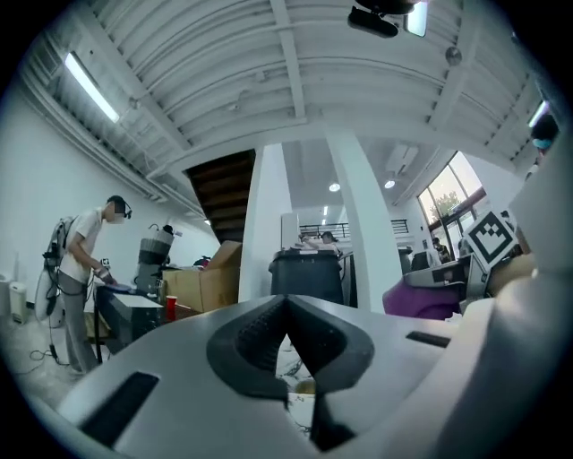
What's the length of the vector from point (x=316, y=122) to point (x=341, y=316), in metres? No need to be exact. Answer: 1.8 m.
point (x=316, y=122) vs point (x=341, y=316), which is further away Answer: Point (x=316, y=122).
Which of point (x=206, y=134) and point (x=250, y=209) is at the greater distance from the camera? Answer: Point (x=206, y=134).
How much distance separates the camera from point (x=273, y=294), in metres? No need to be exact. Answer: 1.0 m.
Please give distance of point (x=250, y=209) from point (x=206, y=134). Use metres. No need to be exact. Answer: 1.5 m.
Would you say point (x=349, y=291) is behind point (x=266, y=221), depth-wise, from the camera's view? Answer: Nope.
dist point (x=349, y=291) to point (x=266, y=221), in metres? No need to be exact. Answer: 1.1 m.
